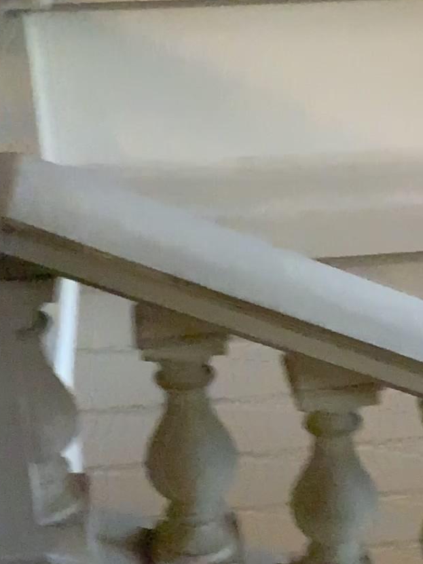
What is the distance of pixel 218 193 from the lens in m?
4.56

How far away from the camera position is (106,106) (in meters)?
4.51

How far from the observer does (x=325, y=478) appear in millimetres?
2150

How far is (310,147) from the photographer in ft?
15.2

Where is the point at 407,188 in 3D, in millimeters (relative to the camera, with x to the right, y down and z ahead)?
(840, -403, 4618)

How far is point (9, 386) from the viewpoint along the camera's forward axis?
78.9 inches

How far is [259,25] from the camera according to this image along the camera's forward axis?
445 cm

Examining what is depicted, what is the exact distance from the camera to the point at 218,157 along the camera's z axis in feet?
15.1

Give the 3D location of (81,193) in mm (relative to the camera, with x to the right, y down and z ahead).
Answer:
(-220, -149, 1875)

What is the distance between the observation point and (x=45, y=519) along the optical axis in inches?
81.6

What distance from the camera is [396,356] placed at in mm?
1953

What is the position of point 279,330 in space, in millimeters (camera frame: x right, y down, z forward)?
(122, 87, 1919)
